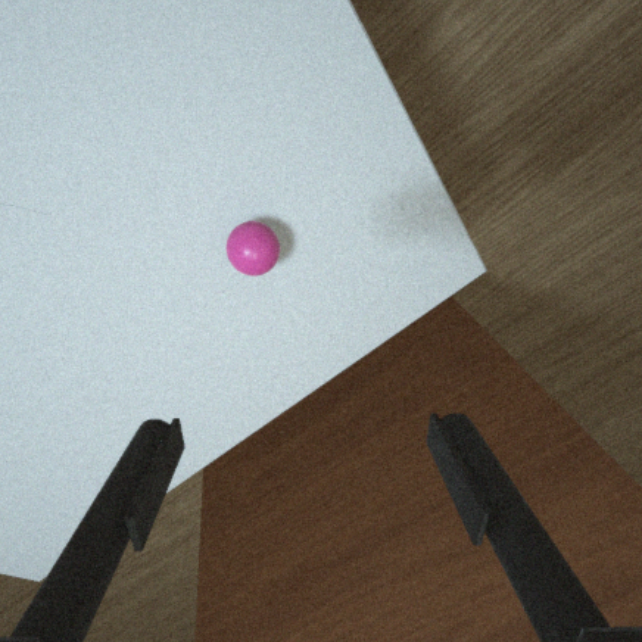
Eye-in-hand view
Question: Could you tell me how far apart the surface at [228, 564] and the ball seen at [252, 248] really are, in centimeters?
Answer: I'd say 75.6 centimeters.

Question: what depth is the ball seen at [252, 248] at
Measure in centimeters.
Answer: Maybe 27.7 centimeters.

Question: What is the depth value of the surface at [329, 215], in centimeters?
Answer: Approximately 31.9 centimeters.

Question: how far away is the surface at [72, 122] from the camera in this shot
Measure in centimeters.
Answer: The depth is 24.5 centimeters.

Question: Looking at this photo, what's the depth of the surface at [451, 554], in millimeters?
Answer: Close to 535 millimeters.

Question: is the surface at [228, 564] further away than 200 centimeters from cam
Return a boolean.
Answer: false

